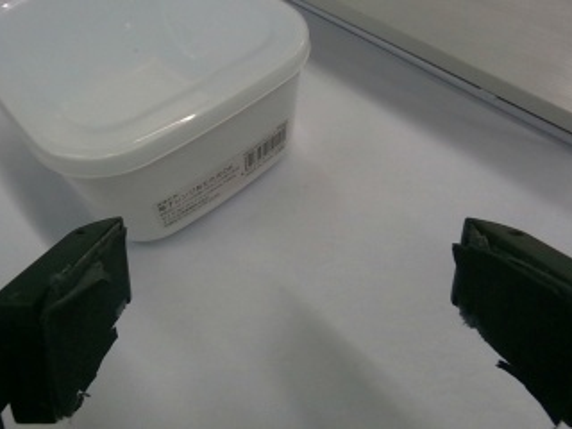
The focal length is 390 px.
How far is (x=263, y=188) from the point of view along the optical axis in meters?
0.191

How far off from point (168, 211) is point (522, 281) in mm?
125

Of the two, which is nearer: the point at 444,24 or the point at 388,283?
the point at 388,283

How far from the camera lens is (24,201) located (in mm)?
183

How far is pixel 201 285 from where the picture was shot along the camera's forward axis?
6.44 inches

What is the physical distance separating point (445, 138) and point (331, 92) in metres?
0.068

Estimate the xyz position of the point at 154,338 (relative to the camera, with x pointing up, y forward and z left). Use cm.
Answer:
(-5.0, 15.1, 5.3)

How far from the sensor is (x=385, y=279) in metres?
0.168

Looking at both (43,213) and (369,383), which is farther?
(43,213)

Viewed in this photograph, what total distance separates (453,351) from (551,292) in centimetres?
9.3

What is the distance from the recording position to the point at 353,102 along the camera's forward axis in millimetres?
224

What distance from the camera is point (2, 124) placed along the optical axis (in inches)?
8.27

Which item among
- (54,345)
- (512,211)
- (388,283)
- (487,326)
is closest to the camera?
(54,345)

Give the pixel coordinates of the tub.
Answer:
(138, 108)

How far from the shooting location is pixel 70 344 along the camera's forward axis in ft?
0.209

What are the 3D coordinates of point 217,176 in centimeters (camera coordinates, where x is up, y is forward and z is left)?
(1.6, 16.2, 2.9)

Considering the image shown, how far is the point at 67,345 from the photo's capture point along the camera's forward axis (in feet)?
0.205

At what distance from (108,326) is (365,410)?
103mm
